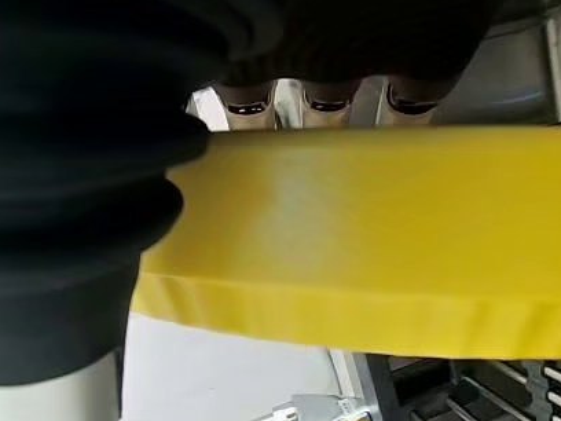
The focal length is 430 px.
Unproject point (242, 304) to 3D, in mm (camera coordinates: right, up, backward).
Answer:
(-9, -23, -102)

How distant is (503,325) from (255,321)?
0.181 ft

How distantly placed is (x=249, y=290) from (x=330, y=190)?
3.0 centimetres

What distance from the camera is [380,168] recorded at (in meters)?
0.087

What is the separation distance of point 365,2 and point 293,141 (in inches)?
1.09

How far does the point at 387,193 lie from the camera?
8.7 cm

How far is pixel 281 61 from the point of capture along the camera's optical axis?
3.63 inches

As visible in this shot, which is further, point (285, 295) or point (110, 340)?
point (285, 295)

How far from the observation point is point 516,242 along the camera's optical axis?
0.083m

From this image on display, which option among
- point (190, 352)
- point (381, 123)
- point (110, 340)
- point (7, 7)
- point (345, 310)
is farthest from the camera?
point (190, 352)

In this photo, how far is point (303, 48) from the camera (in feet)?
0.286

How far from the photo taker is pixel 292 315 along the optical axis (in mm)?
99

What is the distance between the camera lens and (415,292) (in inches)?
3.43

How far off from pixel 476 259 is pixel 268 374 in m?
0.438

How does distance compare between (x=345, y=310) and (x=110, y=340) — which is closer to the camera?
(x=110, y=340)

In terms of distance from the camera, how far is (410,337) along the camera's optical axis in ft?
0.301

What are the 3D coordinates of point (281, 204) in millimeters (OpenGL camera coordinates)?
(0, 1, -90)
